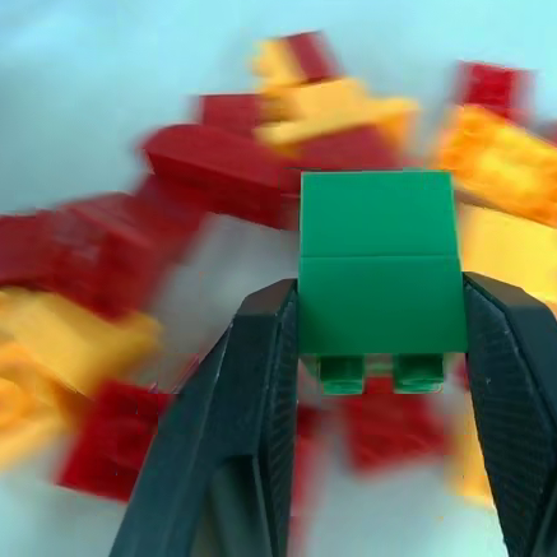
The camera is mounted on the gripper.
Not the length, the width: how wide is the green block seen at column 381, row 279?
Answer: The width across the green block seen at column 381, row 279 works out to 0.031 metres.
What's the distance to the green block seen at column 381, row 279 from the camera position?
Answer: The green block seen at column 381, row 279 sits 0.096 metres from the camera.
